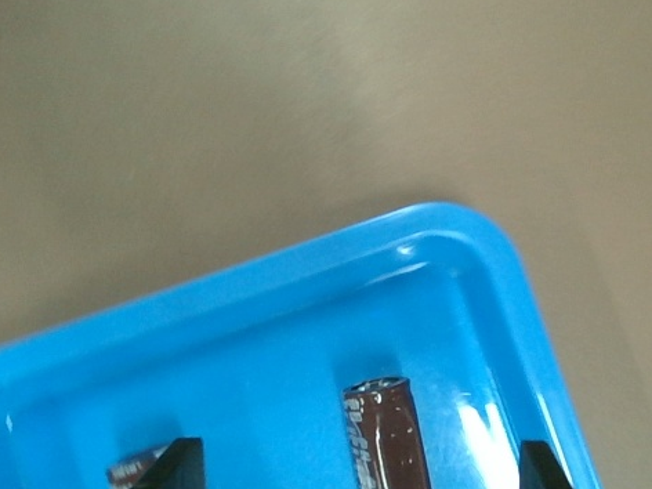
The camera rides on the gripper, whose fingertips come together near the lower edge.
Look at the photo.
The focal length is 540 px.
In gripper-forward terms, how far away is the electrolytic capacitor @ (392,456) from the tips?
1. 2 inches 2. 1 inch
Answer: 1. 2 inches
